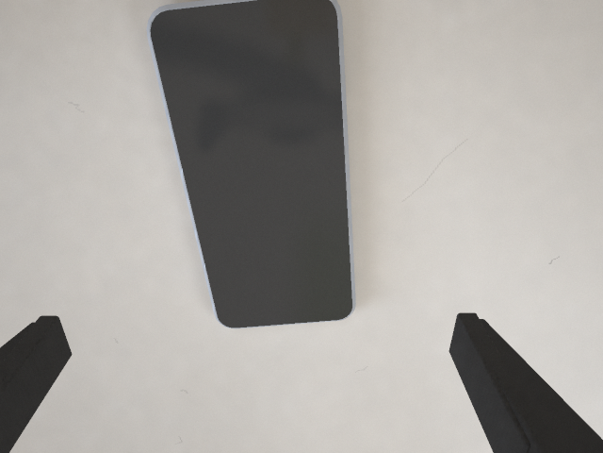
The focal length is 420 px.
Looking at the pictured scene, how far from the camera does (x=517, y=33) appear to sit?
0.168 m

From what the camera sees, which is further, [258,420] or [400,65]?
[258,420]

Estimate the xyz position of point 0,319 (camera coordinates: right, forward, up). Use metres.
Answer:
(-0.168, 0.233, -0.052)

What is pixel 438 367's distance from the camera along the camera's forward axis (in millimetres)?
250

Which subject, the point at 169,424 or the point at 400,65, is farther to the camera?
the point at 169,424

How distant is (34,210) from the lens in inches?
7.98

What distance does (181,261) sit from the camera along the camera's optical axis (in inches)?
8.51

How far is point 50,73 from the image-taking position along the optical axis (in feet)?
0.571

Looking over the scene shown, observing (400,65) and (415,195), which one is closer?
(400,65)

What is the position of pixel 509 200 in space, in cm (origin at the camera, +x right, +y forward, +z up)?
(10.0, 20.1, 1.2)

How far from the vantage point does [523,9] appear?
0.538 ft

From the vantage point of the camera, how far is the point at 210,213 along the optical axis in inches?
7.66

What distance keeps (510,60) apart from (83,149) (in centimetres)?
18.9

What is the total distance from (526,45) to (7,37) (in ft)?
0.689

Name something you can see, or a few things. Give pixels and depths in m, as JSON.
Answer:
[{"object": "phone", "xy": [262, 153], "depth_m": 0.181}]

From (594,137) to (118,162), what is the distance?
0.216 metres

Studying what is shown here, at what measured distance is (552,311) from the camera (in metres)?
0.231

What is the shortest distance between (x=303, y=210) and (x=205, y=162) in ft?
0.161
